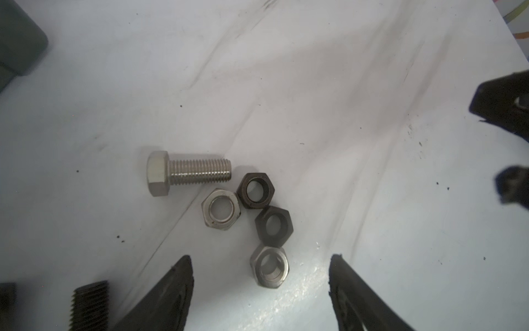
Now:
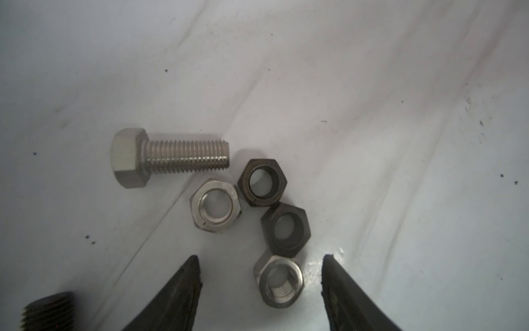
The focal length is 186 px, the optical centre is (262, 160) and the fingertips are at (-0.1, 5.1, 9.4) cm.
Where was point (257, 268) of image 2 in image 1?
[253, 258]
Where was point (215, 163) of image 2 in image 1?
[220, 176]
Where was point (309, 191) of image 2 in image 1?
[292, 197]
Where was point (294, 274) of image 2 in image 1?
[281, 259]
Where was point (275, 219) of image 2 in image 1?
[266, 218]
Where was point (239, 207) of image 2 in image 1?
[238, 210]
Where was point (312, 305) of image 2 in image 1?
[296, 285]
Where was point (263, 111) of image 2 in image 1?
[255, 136]
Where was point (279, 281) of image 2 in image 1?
[270, 268]
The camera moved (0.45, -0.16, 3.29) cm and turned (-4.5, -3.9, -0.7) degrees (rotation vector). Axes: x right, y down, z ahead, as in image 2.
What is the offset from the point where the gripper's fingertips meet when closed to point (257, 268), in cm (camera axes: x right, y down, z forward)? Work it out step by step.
Same point in image 1: (253, 258)
Lens distortion: small
With the camera's turn undone = (253, 258) rotated by (4.5, 3.9, 0.7) degrees = (265, 240)
Parallax in y = 240 - 268 = -28 px
Pixels from centre = 240 - 160 = 80 px
Depth = (focal length · move down - pixels from centre · move ahead) / parallax = (186 · (-0.16) - 80 · 3.29) / (-28) = (-29.76 - 263.2) / (-28) = -292.96 / (-28) = 10.5 cm
Right of the camera ≈ -0.3 cm
Down from the camera ≈ 5.7 cm
Offset = (right, down, depth) - fingertips = (-0.3, 5.7, 10.5) - (-0.1, 5.1, 9.4) = (-0.2, 0.6, 1.1) cm
Between the fingers? maybe
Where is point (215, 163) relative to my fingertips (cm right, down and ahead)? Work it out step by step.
Same point in image 1: (220, 176)
Lens distortion: small
With the camera's turn undone = (220, 176) rotated by (4.5, 3.9, 0.7) degrees = (233, 161)
Parallax in x = 233 - 215 = 18 px
Pixels from centre = 233 - 262 = -29 px
Depth = (focal length · move right - pixels from centre · move ahead) / parallax = (186 · 0.45 - (-29) · 3.29) / 18 = (83.7 - (-95.41)) / 18 = 179.11 / 18 = 10.0 cm
Right of the camera = (x - centre x) · depth / focal length = (215 - 262) · 10.0 / 186 = -2.5 cm
Down from the camera = (y - centre y) · depth / focal length = (163 - 160) · 10.0 / 186 = 0.2 cm
Offset = (right, down, depth) - fingertips = (-2.5, 0.2, 10.0) - (-0.1, 5.1, 9.4) = (-2.4, -4.9, 0.6) cm
Between the fingers? no
